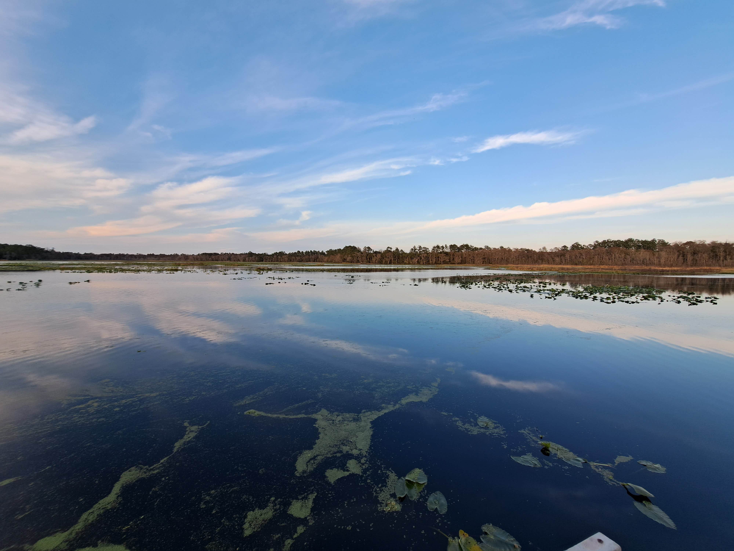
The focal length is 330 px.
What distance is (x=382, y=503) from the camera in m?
3.89

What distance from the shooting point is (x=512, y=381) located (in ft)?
25.5

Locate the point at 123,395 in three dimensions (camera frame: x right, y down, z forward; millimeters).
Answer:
(-4982, 2460, 6707)

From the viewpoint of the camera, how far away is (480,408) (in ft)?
20.9

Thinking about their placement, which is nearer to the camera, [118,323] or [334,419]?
[334,419]

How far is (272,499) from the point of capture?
390 centimetres

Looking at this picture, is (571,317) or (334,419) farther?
(571,317)

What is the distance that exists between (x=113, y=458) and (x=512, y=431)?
20.0 ft

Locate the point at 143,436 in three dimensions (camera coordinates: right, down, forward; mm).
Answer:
(-3553, 2560, 5219)

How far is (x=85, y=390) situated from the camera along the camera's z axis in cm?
696

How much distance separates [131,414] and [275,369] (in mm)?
3138

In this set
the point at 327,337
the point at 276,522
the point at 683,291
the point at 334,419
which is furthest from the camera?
the point at 683,291

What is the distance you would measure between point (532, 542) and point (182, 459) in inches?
176

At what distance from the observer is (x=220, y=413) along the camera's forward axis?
6000 millimetres

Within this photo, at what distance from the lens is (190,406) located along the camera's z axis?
6.28 m

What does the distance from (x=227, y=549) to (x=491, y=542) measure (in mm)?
2632

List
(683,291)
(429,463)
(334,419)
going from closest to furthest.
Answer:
(429,463), (334,419), (683,291)

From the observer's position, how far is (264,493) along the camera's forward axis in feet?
13.1

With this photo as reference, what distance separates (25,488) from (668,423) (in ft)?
31.8

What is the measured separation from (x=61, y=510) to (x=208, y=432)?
6.14ft

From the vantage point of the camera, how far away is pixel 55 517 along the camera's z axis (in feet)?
11.7

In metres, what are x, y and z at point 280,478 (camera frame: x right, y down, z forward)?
(-1.13, 2.64, 4.27)

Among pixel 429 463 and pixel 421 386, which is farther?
pixel 421 386
